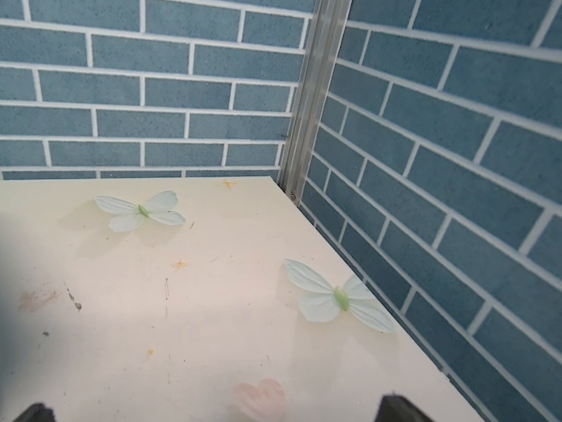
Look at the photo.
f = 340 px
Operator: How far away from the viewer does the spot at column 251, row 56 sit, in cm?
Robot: Approximately 45.3 centimeters.
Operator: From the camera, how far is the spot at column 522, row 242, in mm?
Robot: Approximately 312 millimeters.
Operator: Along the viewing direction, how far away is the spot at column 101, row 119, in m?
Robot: Approximately 0.413 meters.
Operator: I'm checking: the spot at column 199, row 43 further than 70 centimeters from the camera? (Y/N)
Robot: N.
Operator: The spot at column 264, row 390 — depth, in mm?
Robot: Approximately 238 millimeters.
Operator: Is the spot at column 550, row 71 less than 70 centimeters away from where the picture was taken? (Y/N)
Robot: Y.
